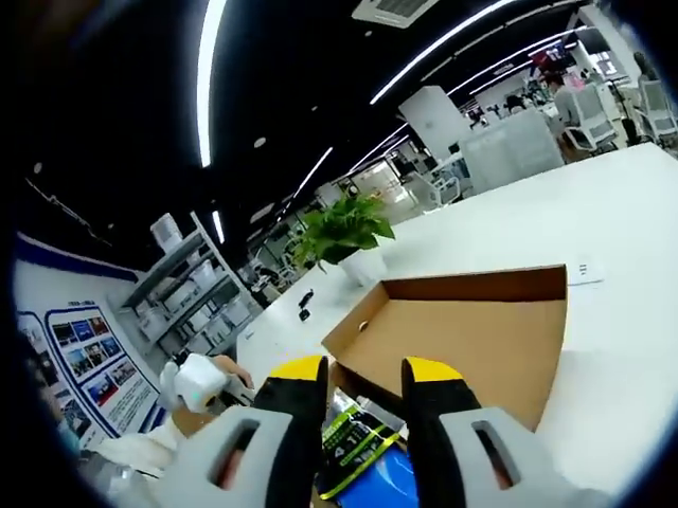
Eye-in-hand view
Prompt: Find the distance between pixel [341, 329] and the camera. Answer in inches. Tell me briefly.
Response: The depth is 13.6 inches.

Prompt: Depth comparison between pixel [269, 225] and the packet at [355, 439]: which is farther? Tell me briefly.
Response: Pixel [269, 225], I'd say.

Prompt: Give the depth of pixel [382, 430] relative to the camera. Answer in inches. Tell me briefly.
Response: 7.4 inches.

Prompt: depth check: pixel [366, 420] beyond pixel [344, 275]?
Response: No.

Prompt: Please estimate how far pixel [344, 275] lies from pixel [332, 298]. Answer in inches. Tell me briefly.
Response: roughly 7.9 inches

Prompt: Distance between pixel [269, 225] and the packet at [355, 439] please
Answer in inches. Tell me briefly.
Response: About 210.3 inches.

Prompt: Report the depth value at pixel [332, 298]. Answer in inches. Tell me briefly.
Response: About 35.6 inches.

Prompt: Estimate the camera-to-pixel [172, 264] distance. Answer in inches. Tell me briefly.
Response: Approximately 73.8 inches.

